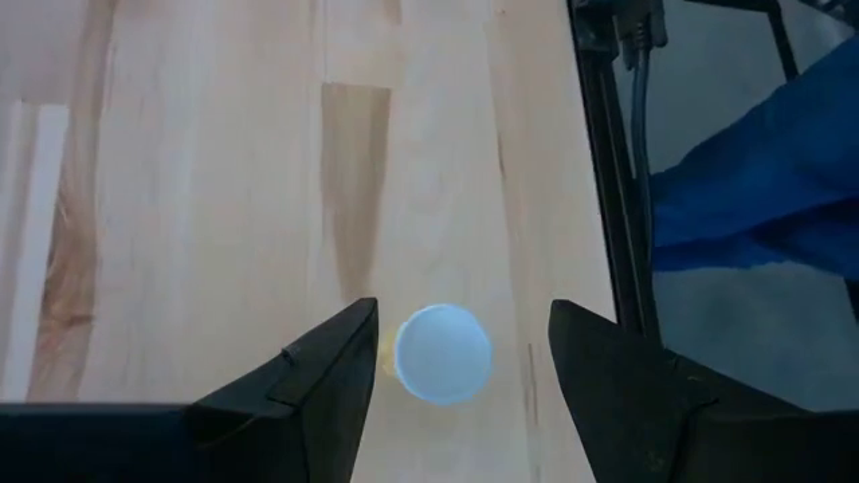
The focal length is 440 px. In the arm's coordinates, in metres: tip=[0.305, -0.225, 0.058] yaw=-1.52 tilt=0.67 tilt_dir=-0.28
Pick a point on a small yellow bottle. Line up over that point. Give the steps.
Small yellow bottle: at (436, 354)
Spot straight below the gripper: (465, 323)
Error right in the image: about -0.008 m
Error up in the image: about -0.008 m
Image right, in the arm's axes = (cos(yaw), sin(yaw)) = (cos(-1.52), sin(-1.52)) = (0.051, -0.999)
Image up, in the arm's axes = (-sin(yaw), cos(yaw)) = (0.999, 0.051)
Move = error right * image right + error up * image up = -0.008 * (0.051, -0.999) + (-0.008) * (0.999, 0.051) = (-0.008, 0.008) m
New position = tip + move = (0.305, -0.225) + (-0.008, 0.008) = (0.297, -0.217) m
Length of the move = sqrt((-0.008)^2 + 0.008^2) = 0.011 m
Lined up before the move (within 0.02 m)? 0.011 < 0.02, so yes
